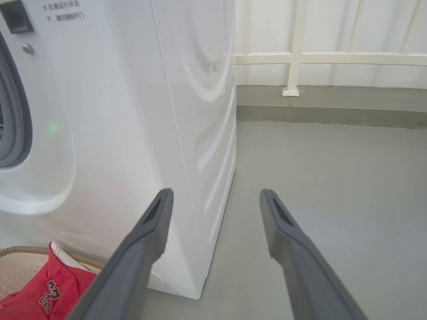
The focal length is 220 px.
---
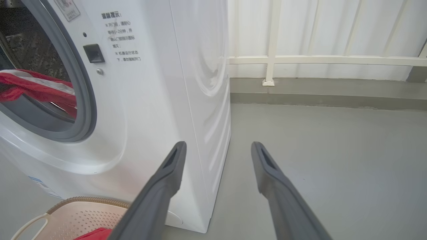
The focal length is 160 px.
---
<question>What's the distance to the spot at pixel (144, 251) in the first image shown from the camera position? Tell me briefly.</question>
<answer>Depth: 6.6 centimeters.</answer>
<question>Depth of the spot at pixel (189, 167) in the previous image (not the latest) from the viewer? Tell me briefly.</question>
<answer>Close to 27.1 centimeters.</answer>
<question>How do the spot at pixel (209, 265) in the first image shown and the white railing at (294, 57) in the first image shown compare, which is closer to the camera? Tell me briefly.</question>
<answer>It looks like the spot at pixel (209, 265) in the first image shown is nearer.</answer>
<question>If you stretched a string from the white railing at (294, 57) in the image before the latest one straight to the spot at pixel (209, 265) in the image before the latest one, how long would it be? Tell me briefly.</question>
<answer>I'd say 80.2 centimeters.</answer>
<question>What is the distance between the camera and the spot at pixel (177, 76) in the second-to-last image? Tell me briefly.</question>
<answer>Its depth is about 21.2 centimeters.</answer>
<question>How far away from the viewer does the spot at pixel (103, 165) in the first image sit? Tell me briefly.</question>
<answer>20.3 centimeters, roughly.</answer>
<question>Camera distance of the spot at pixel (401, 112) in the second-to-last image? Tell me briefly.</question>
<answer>77.9 centimeters.</answer>
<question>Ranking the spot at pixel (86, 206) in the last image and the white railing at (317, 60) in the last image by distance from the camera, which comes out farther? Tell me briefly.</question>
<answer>The white railing at (317, 60) in the last image, by depth.</answer>
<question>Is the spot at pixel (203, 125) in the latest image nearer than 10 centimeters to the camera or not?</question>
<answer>no</answer>
